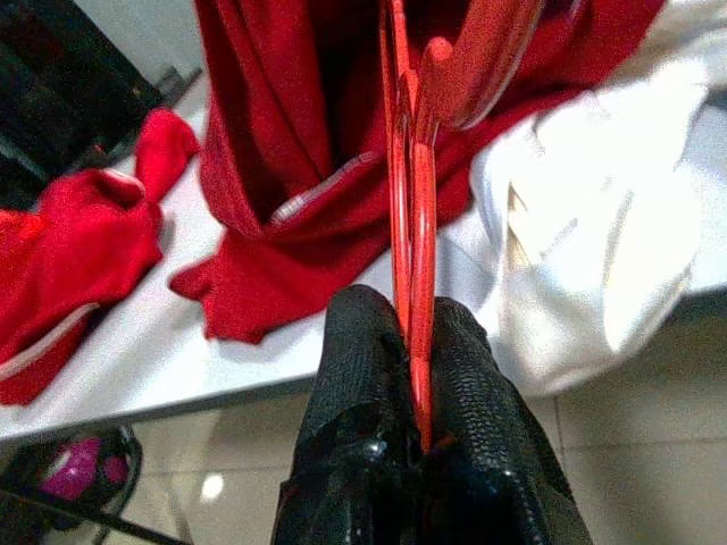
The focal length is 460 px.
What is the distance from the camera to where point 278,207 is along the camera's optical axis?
8.70 inches

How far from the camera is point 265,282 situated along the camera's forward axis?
270mm

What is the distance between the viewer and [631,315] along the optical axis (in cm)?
12.6

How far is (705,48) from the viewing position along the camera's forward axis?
0.185 meters

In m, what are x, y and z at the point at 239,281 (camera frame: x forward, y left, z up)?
(0.275, 0.074, -0.006)

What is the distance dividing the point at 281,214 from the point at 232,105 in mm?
53

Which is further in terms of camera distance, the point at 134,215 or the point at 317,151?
the point at 134,215

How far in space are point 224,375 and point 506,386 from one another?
23.4 centimetres

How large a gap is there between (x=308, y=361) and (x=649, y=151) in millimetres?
181

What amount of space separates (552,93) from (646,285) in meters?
0.116

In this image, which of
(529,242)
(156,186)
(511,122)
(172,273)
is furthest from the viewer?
(156,186)

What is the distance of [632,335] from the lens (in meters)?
0.128

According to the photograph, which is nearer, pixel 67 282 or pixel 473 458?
pixel 473 458

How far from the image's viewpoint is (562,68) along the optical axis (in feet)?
0.634

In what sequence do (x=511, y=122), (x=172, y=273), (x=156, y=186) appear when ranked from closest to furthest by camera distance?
(x=511, y=122) → (x=172, y=273) → (x=156, y=186)

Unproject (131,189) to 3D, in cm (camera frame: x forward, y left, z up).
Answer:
(61.4, 31.0, 11.0)

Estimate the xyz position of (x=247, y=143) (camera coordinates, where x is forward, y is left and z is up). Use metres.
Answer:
(0.201, 0.051, 0.056)

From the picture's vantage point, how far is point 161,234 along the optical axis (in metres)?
0.538

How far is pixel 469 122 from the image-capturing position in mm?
58

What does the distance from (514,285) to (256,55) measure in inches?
5.14

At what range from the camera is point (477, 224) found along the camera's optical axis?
23.1 cm

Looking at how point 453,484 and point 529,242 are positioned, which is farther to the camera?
point 529,242
